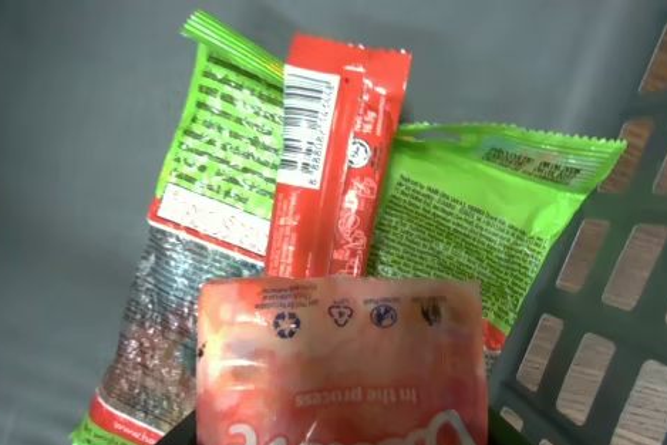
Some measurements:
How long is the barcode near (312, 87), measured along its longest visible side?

1.3 inches

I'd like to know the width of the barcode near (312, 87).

0.5 inches

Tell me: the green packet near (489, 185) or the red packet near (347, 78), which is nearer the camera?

The red packet

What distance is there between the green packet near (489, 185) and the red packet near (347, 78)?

2.5 inches

